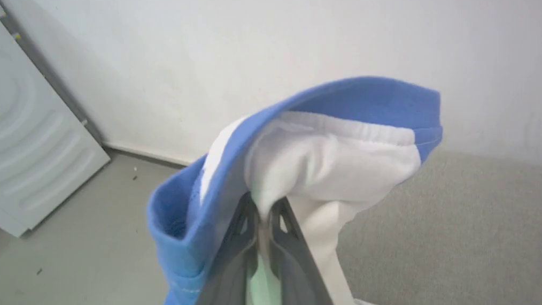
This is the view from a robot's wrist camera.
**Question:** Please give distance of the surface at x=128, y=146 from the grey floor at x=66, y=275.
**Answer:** ~670 mm

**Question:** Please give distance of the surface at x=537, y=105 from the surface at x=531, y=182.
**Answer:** ~150 mm

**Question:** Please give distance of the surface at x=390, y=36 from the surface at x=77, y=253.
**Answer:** ~1092 mm

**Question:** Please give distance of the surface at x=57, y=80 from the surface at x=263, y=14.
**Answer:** ~993 mm

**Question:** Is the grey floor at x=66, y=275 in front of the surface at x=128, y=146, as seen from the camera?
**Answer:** yes

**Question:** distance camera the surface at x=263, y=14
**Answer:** ~528 mm

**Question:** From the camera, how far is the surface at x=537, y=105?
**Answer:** ~381 mm

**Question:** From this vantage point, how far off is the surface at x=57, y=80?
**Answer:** ~1053 mm

